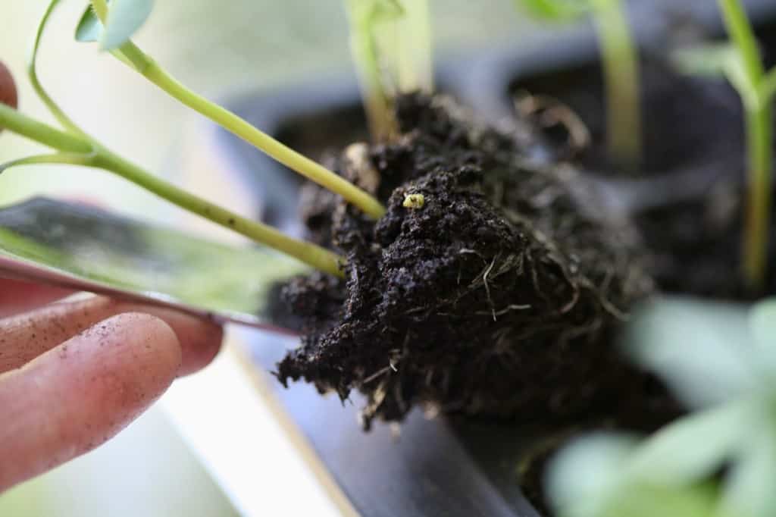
Find the depth of the green stem @ <253, 133>. Give it in centimeters. 17.4
i need the depth for the point at <386, 437>
Give it in centimeters. 21.0
Compute the depth of the point at <103, 341> in camera coordinates. Give it in centimeters. 17.1
What distance separates the point at <588, 324> from the camera? Give it in centimeters. 19.8
